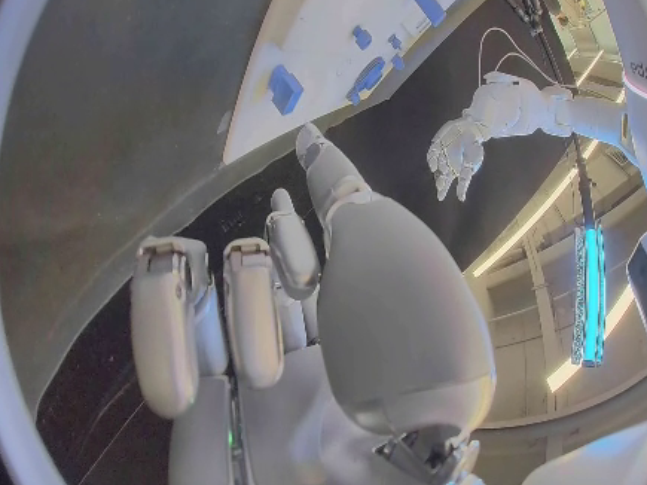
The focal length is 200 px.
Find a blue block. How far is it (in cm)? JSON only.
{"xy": [284, 87], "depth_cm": 13.0}
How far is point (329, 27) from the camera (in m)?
0.12
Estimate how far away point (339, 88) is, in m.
0.28
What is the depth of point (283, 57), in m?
0.12
